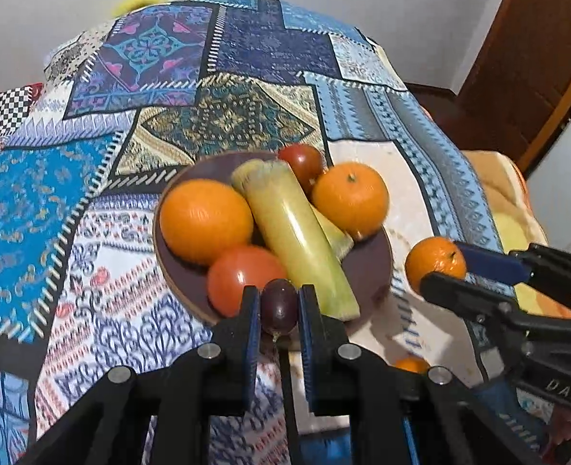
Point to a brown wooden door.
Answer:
(555, 29)

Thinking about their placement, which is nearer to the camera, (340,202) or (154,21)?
(340,202)

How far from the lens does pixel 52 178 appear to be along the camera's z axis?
249 mm

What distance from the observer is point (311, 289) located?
115 mm

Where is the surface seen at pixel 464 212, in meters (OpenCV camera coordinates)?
(0.194, -0.020, 0.279)

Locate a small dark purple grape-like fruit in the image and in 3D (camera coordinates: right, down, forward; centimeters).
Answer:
(279, 305), at (-0.2, 2.9, 11.5)

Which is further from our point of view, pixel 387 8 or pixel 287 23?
pixel 387 8

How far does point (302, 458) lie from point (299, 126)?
0.33 meters

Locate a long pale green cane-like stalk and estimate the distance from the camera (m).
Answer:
(297,240), 0.183 m

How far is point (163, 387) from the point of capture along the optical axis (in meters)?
0.07

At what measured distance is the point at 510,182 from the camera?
29.5cm

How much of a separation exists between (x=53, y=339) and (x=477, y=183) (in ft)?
1.43

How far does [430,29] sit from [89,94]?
6.253 feet

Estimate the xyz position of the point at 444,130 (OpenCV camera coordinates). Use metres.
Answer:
(0.998, -0.622, 1.576)

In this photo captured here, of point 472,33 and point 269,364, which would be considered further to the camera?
point 472,33

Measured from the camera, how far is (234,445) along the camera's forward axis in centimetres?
13.5

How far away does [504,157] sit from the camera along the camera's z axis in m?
0.31

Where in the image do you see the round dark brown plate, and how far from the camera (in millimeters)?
(376, 268), 234 millimeters

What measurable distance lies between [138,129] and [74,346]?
250 mm

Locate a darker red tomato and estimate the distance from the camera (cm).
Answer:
(302, 159), 25.0 cm

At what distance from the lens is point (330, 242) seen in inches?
8.22

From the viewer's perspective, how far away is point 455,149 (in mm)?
326
